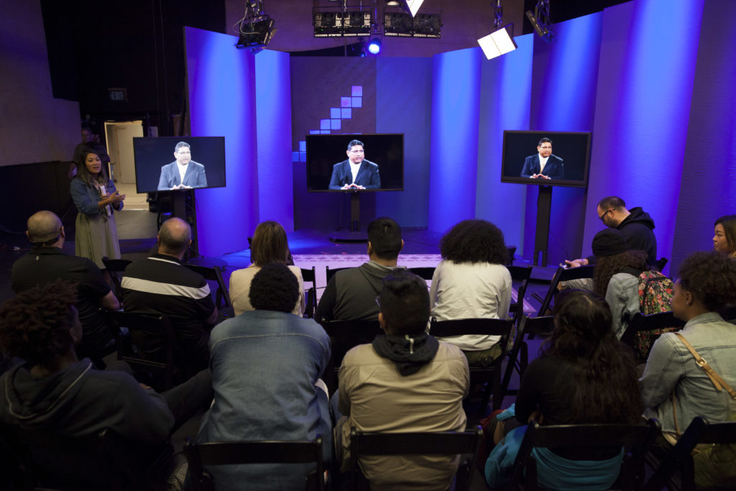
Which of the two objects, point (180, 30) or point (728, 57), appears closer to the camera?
point (728, 57)

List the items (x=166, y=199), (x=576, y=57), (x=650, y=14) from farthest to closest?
(x=166, y=199) → (x=576, y=57) → (x=650, y=14)

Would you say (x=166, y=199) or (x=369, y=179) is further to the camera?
(x=166, y=199)

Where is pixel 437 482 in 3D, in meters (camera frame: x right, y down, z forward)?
(0.25, 0.86, 1.90)

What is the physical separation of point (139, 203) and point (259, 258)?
9343mm

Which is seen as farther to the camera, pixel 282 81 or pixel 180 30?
pixel 180 30

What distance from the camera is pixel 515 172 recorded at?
21.2 feet

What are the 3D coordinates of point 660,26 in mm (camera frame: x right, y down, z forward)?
(2852, -2134, 5102)

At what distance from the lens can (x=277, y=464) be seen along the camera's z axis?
185 centimetres

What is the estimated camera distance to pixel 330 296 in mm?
2934

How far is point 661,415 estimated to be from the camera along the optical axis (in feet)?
7.22

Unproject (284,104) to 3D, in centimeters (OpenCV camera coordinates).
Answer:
(-127, -216, 804)

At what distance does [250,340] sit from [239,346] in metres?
0.05

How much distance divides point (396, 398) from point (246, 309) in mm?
1371

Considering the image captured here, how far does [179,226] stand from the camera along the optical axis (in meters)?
3.20

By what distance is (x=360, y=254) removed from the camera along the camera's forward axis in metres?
7.36

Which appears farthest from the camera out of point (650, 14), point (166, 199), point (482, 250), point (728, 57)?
point (166, 199)

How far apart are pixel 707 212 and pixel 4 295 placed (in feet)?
22.9

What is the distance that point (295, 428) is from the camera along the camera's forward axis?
6.20ft

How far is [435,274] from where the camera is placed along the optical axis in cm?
319

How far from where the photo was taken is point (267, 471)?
1841mm

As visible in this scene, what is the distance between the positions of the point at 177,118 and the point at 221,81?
263 centimetres

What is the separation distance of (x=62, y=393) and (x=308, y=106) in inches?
289
